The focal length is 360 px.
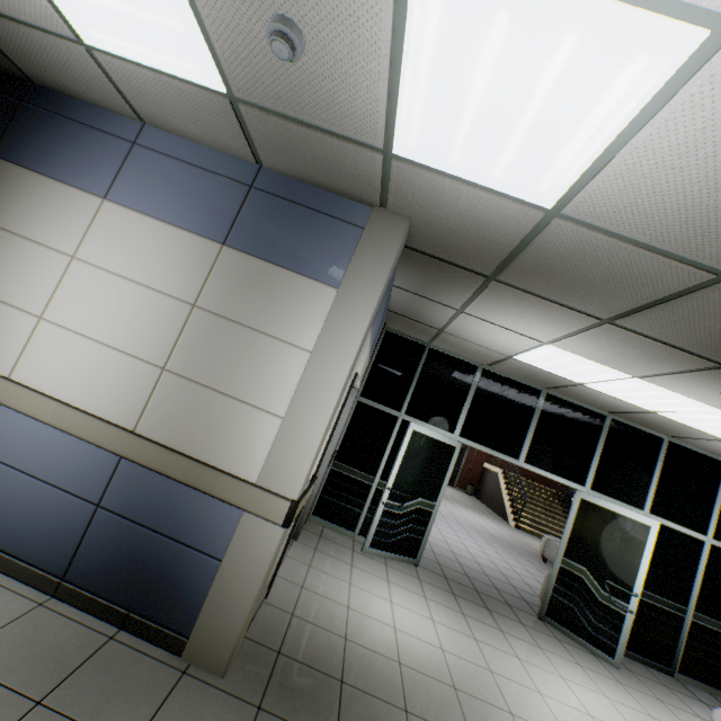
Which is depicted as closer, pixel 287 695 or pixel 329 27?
pixel 329 27

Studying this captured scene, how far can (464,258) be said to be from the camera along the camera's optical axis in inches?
114

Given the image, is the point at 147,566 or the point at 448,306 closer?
the point at 147,566

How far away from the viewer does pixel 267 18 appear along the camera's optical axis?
5.19 feet

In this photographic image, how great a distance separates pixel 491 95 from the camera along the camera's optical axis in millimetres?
1519

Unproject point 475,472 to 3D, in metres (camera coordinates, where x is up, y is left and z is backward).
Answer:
(-5.67, -5.84, -18.23)

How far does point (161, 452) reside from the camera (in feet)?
7.95

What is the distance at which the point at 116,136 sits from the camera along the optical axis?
281cm

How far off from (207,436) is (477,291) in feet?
8.60

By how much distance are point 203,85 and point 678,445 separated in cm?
754

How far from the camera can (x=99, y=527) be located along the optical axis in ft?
7.91

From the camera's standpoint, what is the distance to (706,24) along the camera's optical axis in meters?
1.07

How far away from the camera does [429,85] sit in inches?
62.4

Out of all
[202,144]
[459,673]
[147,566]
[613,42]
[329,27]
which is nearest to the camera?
[613,42]

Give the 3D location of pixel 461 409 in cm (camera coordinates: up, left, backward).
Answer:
(-79, -162, -580)

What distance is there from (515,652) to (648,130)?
16.4 ft

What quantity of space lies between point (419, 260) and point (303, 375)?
60.9 inches

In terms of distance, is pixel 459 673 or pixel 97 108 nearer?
pixel 97 108

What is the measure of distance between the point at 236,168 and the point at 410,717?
4.21m

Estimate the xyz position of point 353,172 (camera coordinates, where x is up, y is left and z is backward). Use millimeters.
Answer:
(1245, 49, -2393)

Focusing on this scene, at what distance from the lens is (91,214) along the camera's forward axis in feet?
8.94

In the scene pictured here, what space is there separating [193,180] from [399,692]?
4201 mm

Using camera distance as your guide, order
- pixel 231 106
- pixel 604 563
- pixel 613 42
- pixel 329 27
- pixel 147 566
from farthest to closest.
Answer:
1. pixel 604 563
2. pixel 147 566
3. pixel 231 106
4. pixel 329 27
5. pixel 613 42
